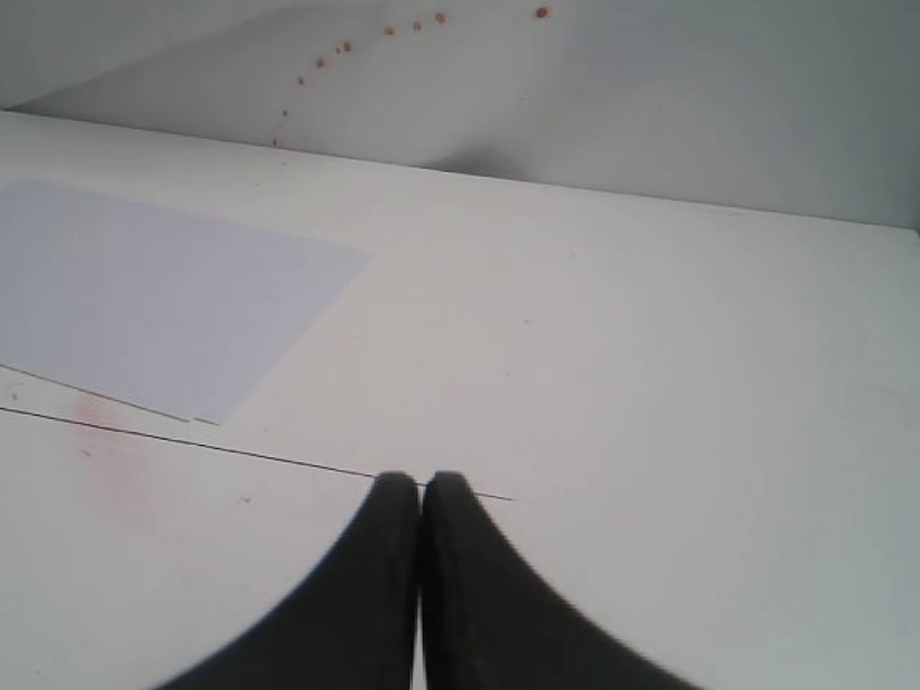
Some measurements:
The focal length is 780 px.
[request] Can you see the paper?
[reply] yep
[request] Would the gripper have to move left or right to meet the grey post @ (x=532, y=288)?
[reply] no grey post in this image
